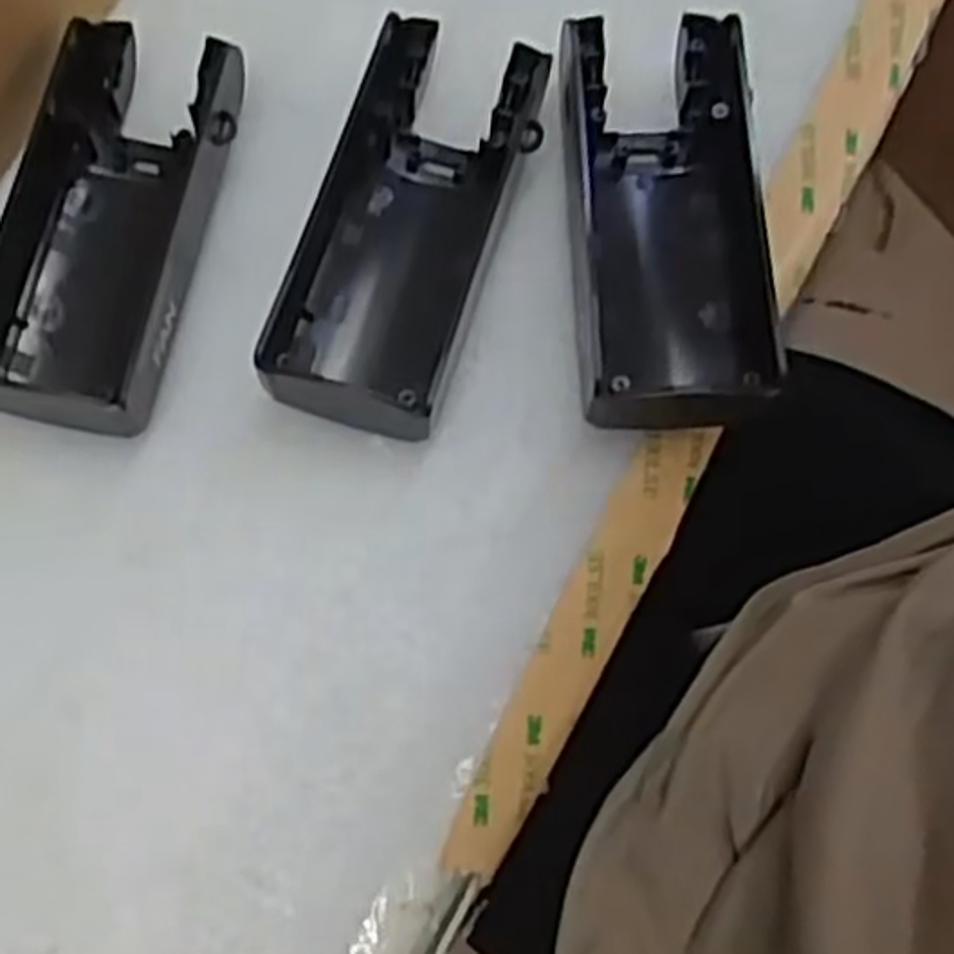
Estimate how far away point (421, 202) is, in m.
0.286
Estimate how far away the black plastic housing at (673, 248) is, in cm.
29.5
